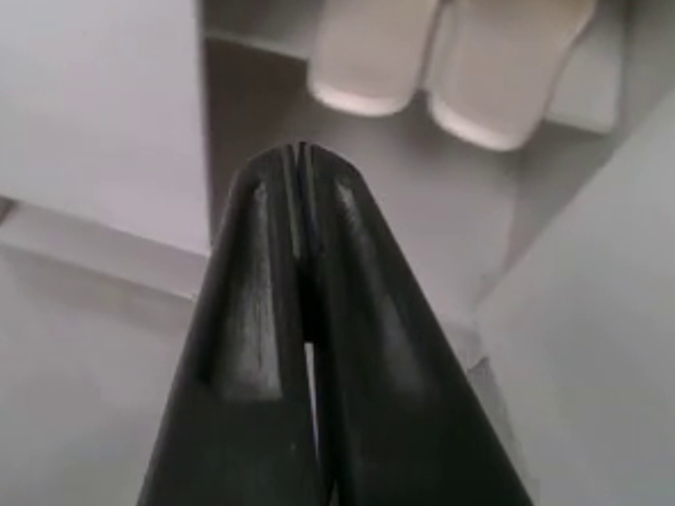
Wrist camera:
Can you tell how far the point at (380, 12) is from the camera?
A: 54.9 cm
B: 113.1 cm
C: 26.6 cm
A
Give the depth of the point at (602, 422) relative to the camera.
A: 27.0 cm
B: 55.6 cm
B
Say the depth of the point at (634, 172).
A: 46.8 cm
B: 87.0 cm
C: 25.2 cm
A
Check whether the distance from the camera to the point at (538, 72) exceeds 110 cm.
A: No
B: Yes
A
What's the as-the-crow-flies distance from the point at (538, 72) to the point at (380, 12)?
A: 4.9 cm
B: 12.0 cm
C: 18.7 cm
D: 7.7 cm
B
